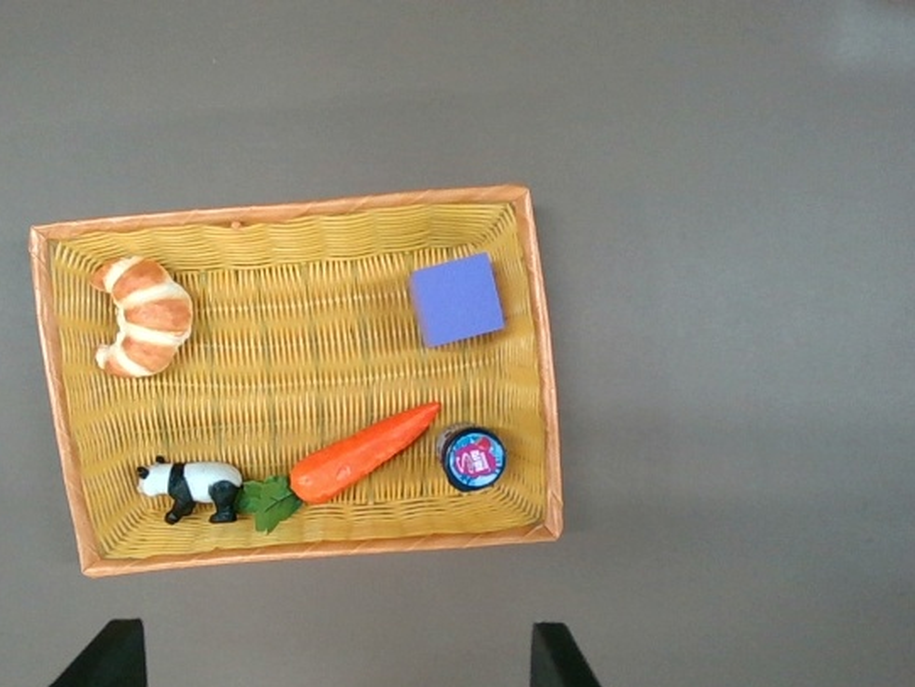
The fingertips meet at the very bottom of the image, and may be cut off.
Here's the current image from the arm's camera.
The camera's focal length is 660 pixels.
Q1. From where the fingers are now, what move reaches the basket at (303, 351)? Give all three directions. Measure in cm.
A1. 5.7 cm to the left, 8.0 cm up, 41.8 cm forward.

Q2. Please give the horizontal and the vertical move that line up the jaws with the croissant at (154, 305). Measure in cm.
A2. 17.0 cm to the left, 11.6 cm up.

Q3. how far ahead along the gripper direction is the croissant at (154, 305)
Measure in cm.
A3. 36.9 cm.

